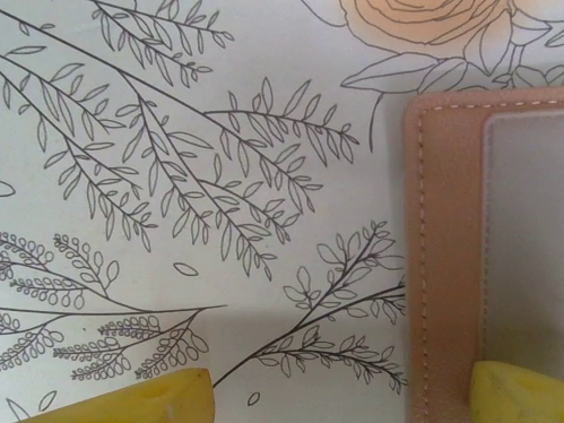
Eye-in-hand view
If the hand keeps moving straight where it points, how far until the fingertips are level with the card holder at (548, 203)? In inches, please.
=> 0.5
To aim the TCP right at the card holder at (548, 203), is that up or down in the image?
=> up
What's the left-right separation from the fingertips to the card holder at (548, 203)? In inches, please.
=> right by 1.7
